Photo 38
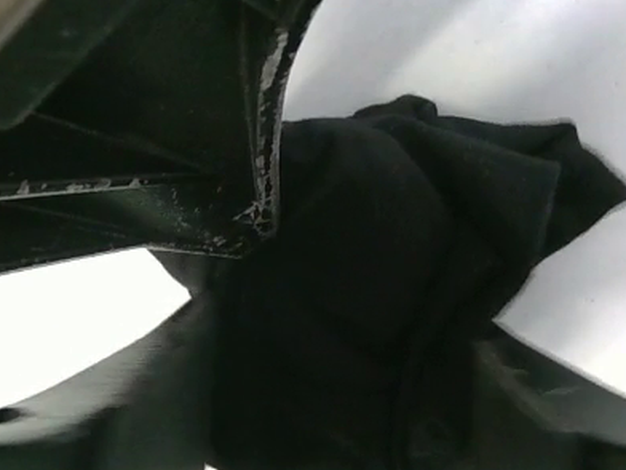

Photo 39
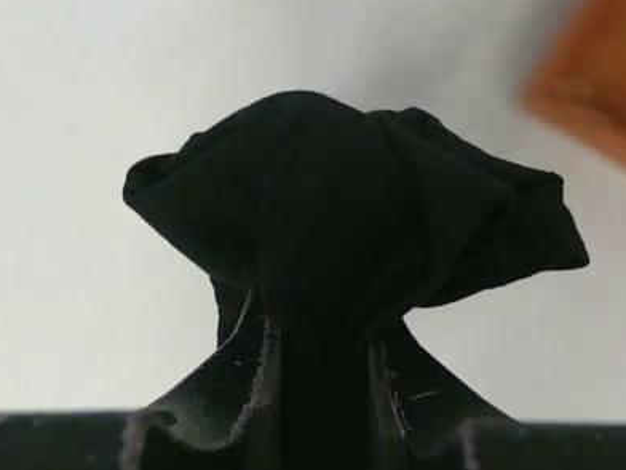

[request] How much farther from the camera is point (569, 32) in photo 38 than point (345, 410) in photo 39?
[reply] 0.026 m
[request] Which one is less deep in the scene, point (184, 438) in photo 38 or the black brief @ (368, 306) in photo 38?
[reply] point (184, 438) in photo 38
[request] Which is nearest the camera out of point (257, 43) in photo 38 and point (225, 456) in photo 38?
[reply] point (257, 43) in photo 38
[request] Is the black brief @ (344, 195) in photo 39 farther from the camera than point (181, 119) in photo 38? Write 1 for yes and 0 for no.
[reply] 1
